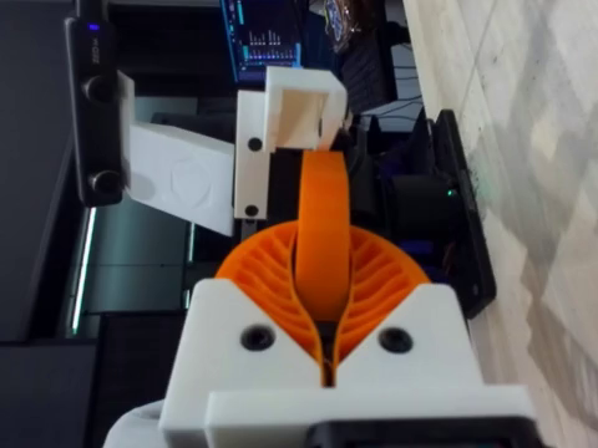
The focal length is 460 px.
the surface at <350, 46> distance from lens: 0.72 meters
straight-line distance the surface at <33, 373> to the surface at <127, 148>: 1.44 meters
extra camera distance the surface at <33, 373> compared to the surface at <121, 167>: 1.14 meters
